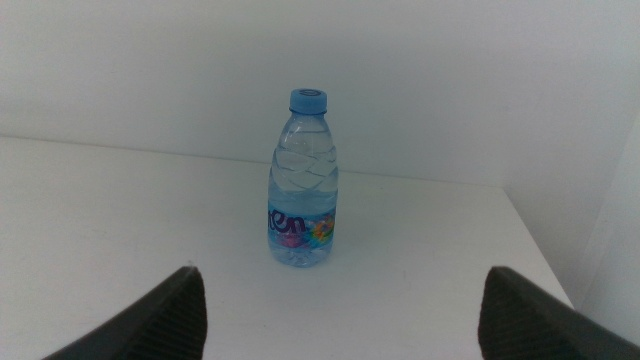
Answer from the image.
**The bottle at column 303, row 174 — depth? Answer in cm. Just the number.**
39.7

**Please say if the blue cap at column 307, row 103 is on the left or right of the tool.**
left

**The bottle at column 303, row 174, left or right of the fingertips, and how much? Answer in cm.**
2.2 left

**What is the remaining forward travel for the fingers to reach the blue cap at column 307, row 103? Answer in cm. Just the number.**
27.6

